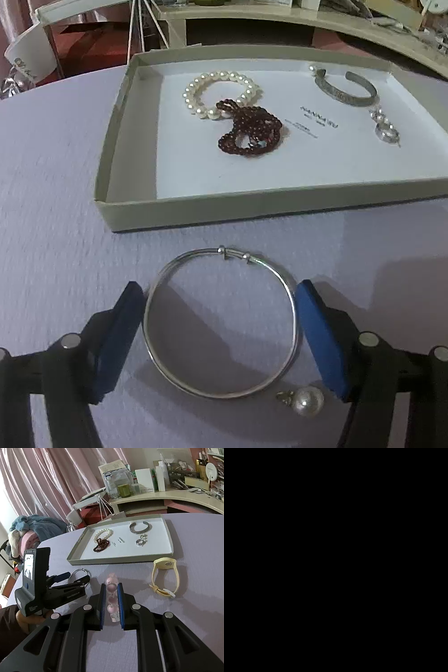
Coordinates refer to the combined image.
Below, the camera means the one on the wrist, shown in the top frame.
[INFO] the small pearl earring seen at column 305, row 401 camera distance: 3.8 inches
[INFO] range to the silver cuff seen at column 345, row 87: 9.5 inches
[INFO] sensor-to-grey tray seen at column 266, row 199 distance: 5.2 inches
